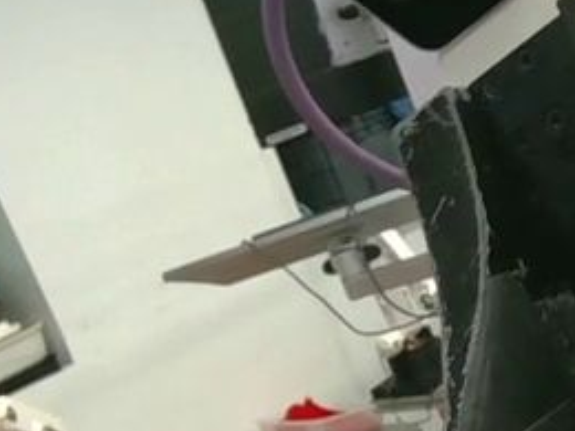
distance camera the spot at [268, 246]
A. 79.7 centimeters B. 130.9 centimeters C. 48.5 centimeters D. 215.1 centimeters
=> B
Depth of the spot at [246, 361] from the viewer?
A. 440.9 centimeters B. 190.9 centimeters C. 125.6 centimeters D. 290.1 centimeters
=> D
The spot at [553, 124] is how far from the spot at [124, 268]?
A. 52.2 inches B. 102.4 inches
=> B
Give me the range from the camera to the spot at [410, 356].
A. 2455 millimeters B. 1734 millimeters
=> B
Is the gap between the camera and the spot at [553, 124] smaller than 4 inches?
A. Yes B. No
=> B
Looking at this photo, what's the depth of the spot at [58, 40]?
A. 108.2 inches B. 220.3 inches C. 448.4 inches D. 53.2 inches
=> A
